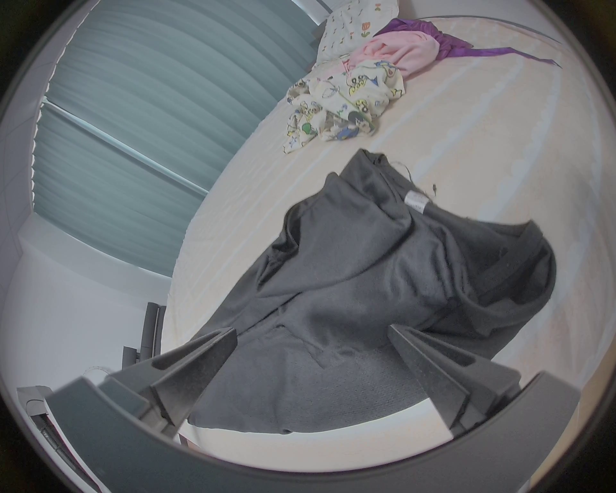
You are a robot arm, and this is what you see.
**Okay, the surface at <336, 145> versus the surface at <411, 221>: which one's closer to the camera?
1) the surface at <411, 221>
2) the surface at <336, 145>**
1)

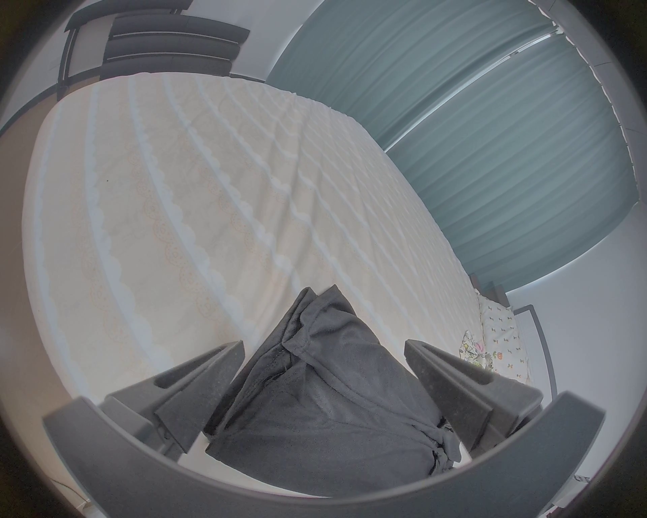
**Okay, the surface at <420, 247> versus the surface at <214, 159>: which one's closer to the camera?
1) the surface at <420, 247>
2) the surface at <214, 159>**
2)

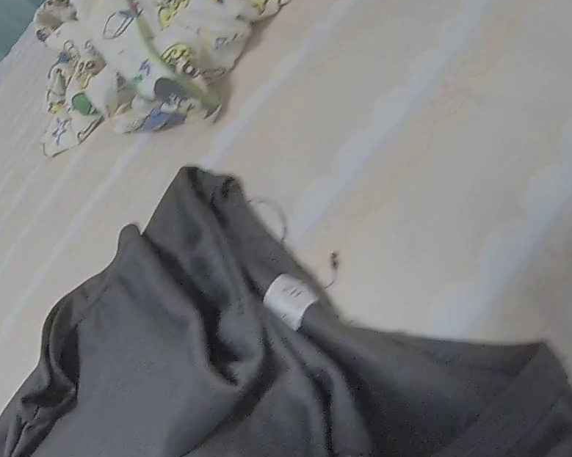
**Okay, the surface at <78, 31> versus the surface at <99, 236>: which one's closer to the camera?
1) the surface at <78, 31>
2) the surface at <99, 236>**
2)

